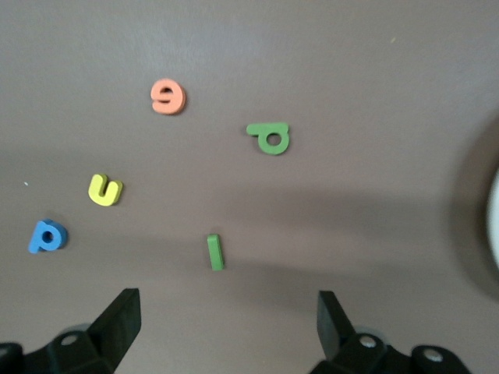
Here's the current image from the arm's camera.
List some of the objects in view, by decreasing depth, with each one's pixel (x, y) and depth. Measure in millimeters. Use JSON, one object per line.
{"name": "blue letter p", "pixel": [47, 235], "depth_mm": 269}
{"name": "green letter d", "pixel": [263, 131], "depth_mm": 235}

